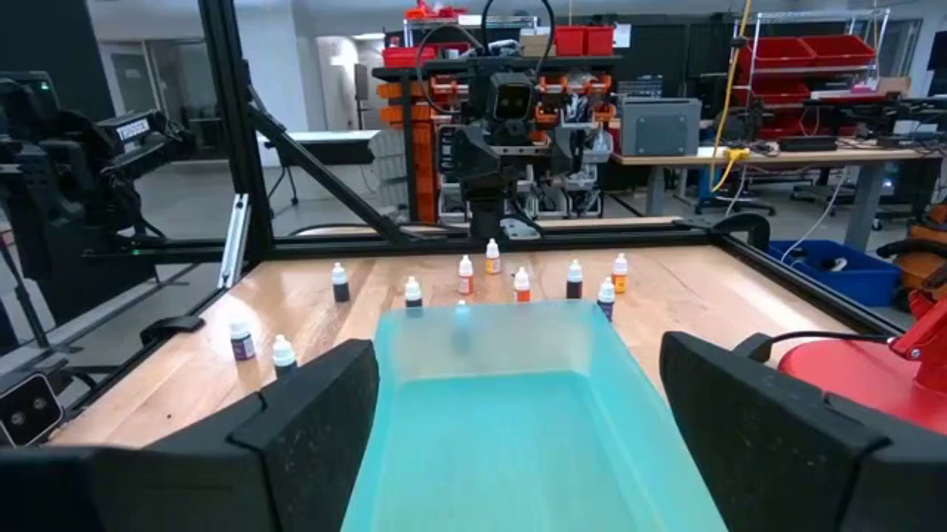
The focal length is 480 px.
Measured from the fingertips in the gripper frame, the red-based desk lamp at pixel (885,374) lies 29.6 cm to the right, 14.4 cm down and 20.8 cm forward.
